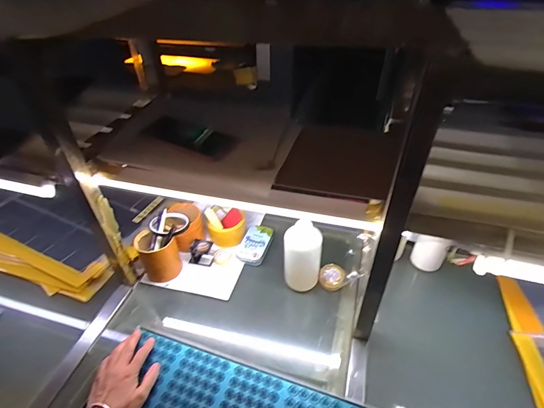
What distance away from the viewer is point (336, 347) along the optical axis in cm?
62.6

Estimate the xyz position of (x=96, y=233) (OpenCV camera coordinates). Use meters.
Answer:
(-0.458, 0.077, 0.861)

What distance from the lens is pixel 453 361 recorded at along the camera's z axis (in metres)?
0.779

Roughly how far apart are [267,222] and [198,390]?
1.459 feet

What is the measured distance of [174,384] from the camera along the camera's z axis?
22.87 inches

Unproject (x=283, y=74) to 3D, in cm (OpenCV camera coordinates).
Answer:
(5.5, -60.2, 153.2)

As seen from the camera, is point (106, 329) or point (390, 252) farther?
point (106, 329)

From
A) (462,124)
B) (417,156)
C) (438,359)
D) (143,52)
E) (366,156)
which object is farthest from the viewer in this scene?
(462,124)

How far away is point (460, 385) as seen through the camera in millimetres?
766

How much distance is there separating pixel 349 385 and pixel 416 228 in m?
0.324

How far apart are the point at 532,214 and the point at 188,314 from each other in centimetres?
63.7

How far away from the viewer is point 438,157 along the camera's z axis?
1.665ft

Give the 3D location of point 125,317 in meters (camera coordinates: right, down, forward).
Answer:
(-0.311, 0.240, 0.697)

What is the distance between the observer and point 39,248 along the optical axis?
872mm

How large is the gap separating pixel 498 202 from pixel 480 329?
0.474m

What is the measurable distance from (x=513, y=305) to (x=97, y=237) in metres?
0.961

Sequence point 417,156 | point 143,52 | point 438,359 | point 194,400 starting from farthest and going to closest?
point 438,359
point 143,52
point 194,400
point 417,156

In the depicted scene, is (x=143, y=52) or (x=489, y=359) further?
(x=489, y=359)

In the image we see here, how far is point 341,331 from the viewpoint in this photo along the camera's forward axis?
0.649m

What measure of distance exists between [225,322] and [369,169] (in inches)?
18.04

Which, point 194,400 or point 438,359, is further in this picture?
point 438,359

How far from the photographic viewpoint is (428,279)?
0.791 meters

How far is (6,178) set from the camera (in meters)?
0.594
